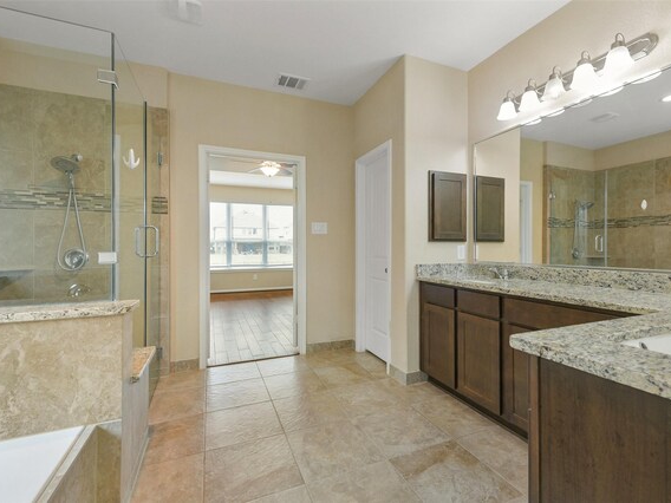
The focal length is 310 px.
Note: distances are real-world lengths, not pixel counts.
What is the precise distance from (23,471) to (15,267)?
4.78ft

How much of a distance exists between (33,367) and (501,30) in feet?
11.1

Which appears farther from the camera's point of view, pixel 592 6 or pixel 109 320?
pixel 592 6

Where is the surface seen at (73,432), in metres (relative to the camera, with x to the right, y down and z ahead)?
(-1.06, 0.74, 1.30)

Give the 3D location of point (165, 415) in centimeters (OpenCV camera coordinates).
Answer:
(-117, 114, 221)

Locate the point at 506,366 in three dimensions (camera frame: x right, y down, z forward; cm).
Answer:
(107, 72, 189)

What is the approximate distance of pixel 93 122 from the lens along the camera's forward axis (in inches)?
85.2

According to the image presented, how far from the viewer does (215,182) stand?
7301 mm

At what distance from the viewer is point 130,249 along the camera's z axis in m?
2.32

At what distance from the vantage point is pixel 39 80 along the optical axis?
2170 millimetres

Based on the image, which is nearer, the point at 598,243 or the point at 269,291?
the point at 598,243

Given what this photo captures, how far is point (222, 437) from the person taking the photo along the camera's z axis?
76.5 inches

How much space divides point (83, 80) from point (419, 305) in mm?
2962

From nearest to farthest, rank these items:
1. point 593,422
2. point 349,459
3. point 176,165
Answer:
point 593,422 → point 349,459 → point 176,165

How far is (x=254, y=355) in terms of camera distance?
11.1 ft

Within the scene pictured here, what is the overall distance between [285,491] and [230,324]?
3.53 m

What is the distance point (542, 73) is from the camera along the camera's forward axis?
2.20 m

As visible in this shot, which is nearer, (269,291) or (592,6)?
(592,6)

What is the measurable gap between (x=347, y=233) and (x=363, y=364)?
57.0 inches

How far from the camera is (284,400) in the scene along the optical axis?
2.38 meters

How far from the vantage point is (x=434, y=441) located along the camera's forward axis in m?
1.84

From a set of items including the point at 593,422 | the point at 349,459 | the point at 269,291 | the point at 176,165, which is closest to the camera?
the point at 593,422

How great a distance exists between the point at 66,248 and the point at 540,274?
3385 mm
